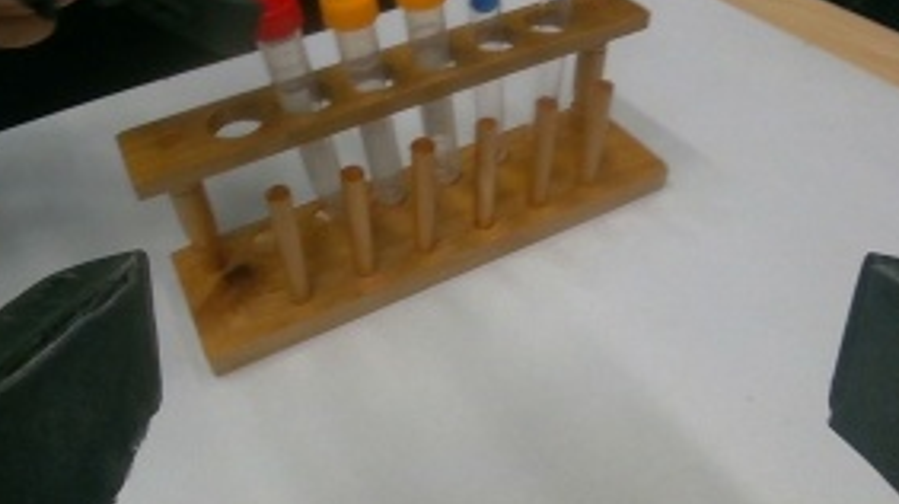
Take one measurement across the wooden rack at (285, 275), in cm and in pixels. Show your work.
True size ~ 22.5 cm
Edges: (175, 252), (601, 72)
Size in pixels = sqrt((601 - 175)**2 + (252 - 72)**2) = 462 px
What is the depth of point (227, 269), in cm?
31.3
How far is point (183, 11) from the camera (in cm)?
21.4
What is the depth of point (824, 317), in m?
0.298
